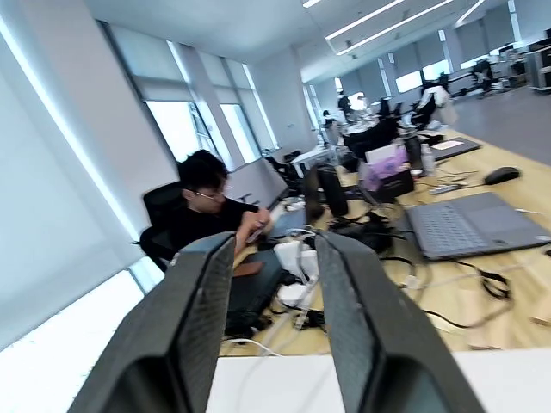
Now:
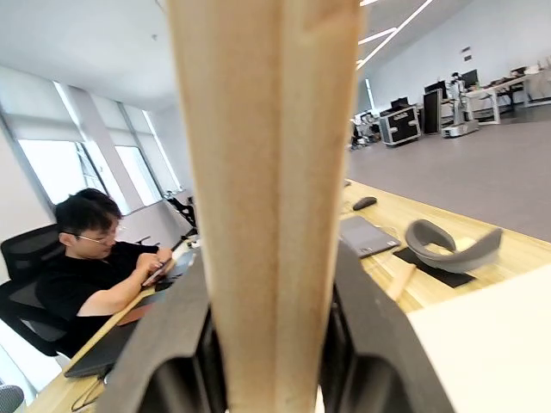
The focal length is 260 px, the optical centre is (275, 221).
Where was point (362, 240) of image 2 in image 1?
[495, 228]
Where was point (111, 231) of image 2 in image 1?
[220, 189]
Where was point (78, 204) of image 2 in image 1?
[195, 164]
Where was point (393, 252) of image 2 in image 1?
[545, 251]
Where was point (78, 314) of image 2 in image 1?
hidden
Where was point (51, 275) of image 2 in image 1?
[177, 225]
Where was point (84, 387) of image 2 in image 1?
hidden
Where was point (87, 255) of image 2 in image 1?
[203, 210]
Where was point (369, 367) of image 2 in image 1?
on the gripper
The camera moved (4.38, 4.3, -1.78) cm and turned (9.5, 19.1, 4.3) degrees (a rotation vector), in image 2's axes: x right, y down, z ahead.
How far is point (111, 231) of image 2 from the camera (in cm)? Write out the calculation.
Match in image 1: (220, 189)
Lens distortion: small
Corrected for the turn = (220, 189) rotated by (-9.5, -19.1, -4.3) degrees = (118, 240)
Shift in y = 240 - 231 = 9 px, too small to triangulate
Estimated depth ~ 103.8 cm
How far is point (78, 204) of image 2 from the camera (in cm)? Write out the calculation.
Match in image 1: (195, 164)
Lens distortion: small
Corrected for the turn = (195, 164) rotated by (-9.5, -19.1, -4.3) degrees = (85, 213)
Shift in y = 213 - 204 = 9 px, too small to triangulate
Estimated depth ~ 96.7 cm
